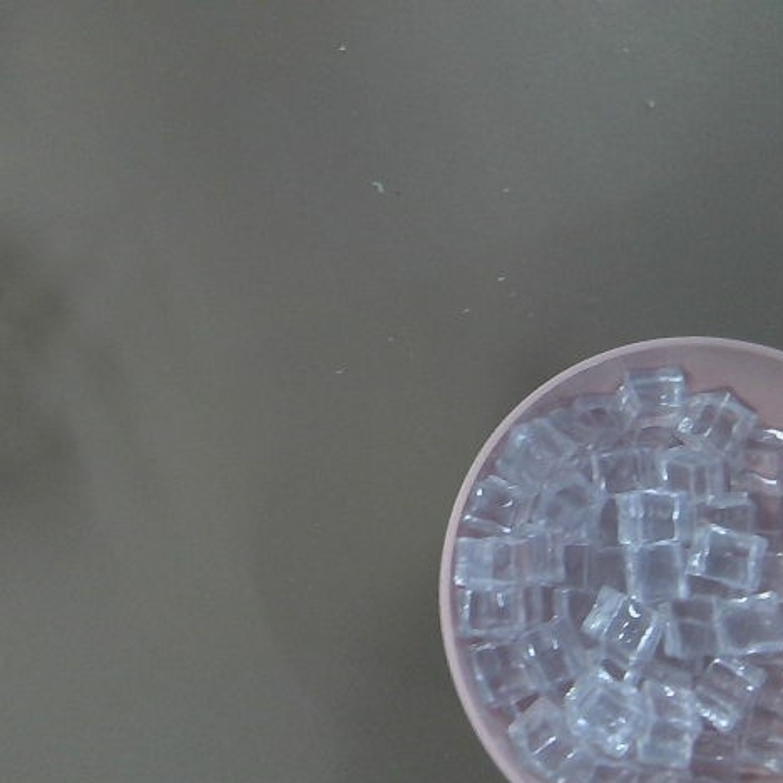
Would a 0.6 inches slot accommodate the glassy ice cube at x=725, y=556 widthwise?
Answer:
no
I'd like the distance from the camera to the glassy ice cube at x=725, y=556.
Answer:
approximately 33 centimetres
